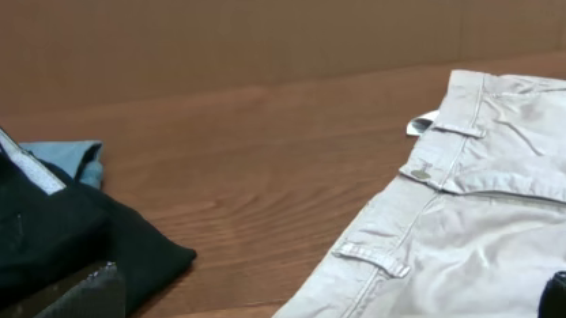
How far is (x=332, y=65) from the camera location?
604 mm

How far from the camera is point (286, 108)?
0.55m

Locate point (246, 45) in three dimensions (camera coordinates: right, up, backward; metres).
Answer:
(-0.046, 0.152, -0.590)

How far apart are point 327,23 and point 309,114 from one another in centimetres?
13.6

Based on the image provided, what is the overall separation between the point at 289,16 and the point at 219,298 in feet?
1.25

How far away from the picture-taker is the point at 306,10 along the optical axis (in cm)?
56.4

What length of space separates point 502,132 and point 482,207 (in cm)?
11.0

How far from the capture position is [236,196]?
0.41m

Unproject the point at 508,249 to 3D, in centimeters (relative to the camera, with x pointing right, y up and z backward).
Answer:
(15.3, -6.2, -28.8)

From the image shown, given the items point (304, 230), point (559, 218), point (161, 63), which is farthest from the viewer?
point (161, 63)

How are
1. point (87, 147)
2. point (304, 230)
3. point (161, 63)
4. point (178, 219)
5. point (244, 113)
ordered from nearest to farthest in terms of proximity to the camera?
point (304, 230)
point (178, 219)
point (87, 147)
point (244, 113)
point (161, 63)

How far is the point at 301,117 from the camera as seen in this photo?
0.52m

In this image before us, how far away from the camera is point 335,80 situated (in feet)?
1.96

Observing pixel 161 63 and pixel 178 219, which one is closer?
pixel 178 219

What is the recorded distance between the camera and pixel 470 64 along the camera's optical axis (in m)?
0.58

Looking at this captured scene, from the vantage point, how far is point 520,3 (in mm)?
551

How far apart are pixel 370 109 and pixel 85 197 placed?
314 millimetres

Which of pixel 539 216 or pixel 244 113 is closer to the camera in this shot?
pixel 539 216

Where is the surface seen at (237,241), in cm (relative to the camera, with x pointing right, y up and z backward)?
(-3.5, -6.5, -36.3)

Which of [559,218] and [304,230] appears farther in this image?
[304,230]

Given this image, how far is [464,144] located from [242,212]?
0.690 ft

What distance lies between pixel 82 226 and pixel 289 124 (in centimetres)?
26.1

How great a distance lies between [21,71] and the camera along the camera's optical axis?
615mm
